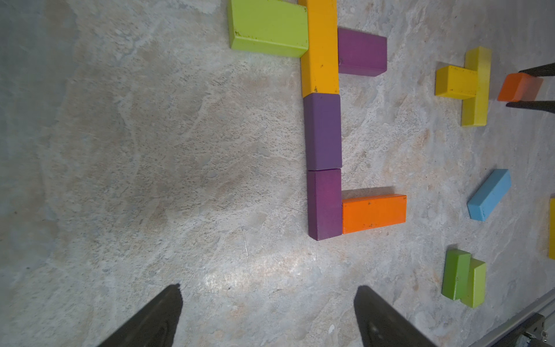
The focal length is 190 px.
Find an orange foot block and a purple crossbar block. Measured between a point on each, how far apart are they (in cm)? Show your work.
Orange foot block: pixel (371, 212), depth: about 19.0 cm
Purple crossbar block: pixel (322, 105), depth: about 16.0 cm
Offset across the image: about 10.3 cm
Depth offset = 19.0 - 16.0 = 3.0 cm
Distance = sqrt(offset across the image^2 + depth offset^2) = sqrt(10.3^2 + 3.0^2) = 10.7 cm
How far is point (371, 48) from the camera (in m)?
0.175
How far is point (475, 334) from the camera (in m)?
0.318
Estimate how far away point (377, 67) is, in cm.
18.0
